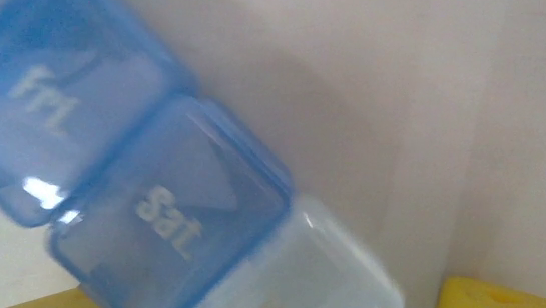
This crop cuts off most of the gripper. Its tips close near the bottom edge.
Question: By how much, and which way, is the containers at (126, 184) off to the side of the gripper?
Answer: Left: 0.029 metres.

